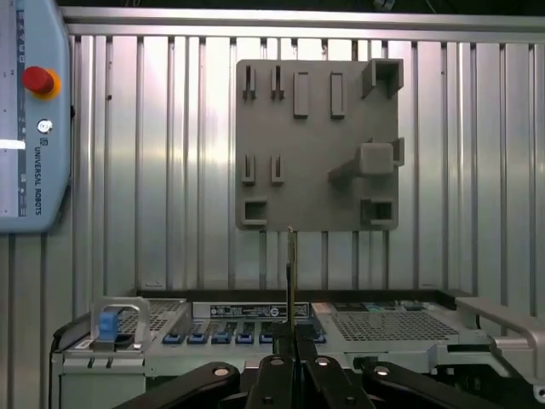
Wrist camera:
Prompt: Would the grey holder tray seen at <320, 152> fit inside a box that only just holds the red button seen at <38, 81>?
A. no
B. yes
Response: A

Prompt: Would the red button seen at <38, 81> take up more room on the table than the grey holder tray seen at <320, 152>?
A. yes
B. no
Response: B

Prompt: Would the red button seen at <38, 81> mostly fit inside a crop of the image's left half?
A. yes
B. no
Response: A

